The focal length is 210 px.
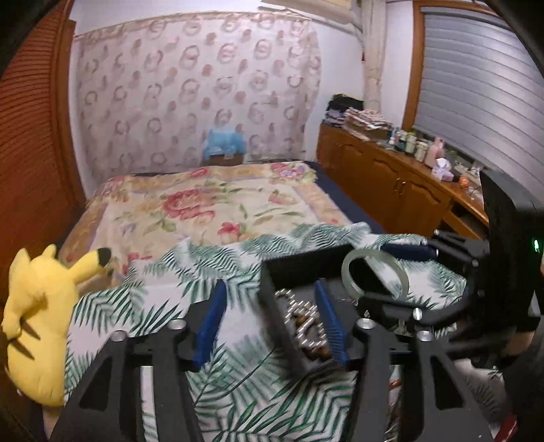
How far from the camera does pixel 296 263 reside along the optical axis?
24.6cm

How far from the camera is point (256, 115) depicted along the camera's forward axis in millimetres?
1723

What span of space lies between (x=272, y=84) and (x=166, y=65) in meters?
0.967

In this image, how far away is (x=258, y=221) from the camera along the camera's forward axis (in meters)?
0.873

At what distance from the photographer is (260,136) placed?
1.854 meters

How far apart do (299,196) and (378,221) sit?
80.2 cm

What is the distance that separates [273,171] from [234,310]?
45.44 inches

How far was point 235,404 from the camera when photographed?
0.150m

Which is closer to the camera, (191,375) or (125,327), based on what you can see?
(191,375)

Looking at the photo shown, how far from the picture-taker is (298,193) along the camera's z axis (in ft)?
3.636

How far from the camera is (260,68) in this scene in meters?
1.449

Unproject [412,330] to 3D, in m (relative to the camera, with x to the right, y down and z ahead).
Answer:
(0.095, 0.067, 0.106)

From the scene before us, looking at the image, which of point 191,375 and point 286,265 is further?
point 286,265

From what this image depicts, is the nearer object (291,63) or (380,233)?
(380,233)

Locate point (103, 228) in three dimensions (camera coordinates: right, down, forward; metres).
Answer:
(-0.713, -0.012, 0.676)

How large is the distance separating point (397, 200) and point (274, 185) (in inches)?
34.35

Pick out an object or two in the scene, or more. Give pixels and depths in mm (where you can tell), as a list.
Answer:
- jade bangle (374, 275)
- wooden cabinet (391, 184): 1293 mm
- yellow plush toy (37, 316)
- box (272, 299): 202 mm
- pearls (296, 309): 227 mm

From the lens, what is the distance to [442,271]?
31.1 cm
